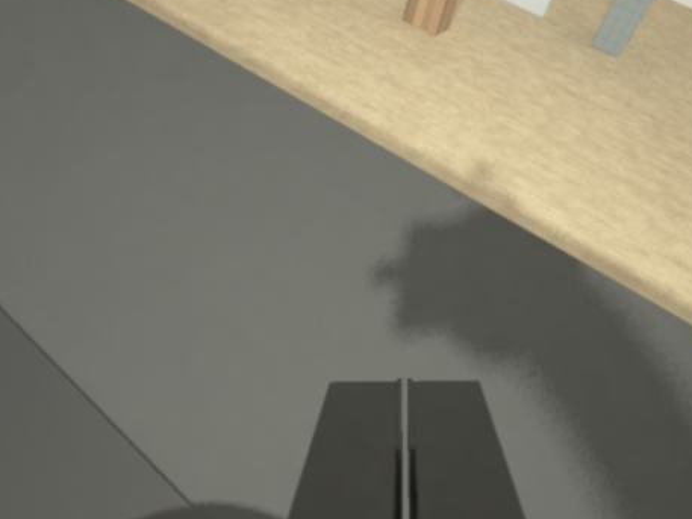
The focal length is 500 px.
**Question:** Which one is farther, camera-wise: point (64, 436) or point (117, 267)?
**Answer:** Point (117, 267).

**Question:** Range to point (373, 133) (centimeters)? Round it. Spell it out.
**Answer:** One hundred fifty-five centimetres.

**Question:** point (623, 70) or point (500, 226) nearer to camera
**Answer:** Point (500, 226).

**Question:** Quick one: point (526, 37) or point (626, 265), which is farther out from the camera?
**Answer:** Point (526, 37).

**Question:** Find the real distance, not the image one, between point (526, 37) and point (500, 226). Use centimeters. Round it. Spell it out.
**Answer:** Two hundred thirty-three centimetres.

